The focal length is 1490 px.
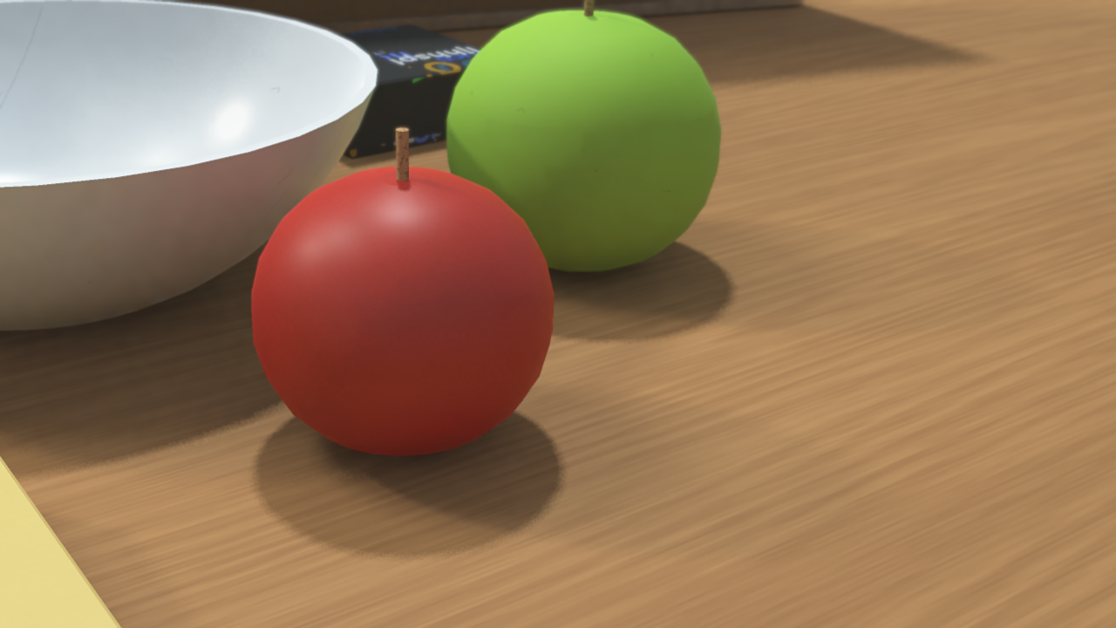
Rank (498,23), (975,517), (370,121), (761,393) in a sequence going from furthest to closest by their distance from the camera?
(498,23), (370,121), (761,393), (975,517)

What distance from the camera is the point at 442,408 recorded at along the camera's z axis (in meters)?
0.285

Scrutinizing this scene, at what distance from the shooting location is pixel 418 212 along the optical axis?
0.285 meters

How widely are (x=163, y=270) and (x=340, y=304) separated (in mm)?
77

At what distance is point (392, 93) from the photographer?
1.601 ft

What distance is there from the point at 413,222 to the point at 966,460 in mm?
128

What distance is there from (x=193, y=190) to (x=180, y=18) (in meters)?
0.149

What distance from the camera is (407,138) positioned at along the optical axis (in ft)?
0.957

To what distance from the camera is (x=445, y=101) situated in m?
0.503

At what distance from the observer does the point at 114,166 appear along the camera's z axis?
0.440 meters

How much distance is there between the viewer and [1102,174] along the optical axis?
500 mm

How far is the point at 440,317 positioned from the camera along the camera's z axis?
0.911 ft

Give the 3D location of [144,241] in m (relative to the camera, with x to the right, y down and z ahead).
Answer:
(-0.090, -0.016, 0.322)

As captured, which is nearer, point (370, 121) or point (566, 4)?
point (370, 121)

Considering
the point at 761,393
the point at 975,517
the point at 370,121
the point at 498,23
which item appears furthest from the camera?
the point at 498,23

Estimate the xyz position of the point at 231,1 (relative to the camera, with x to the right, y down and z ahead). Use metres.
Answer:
(-0.133, -0.127, 0.603)

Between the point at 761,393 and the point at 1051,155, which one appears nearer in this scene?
the point at 761,393

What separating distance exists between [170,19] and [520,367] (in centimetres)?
21.7

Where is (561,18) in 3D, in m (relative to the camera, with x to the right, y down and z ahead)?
(0.001, -0.076, 0.384)

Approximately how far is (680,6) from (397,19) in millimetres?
139

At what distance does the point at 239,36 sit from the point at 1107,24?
0.452m

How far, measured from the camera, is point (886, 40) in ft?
2.189
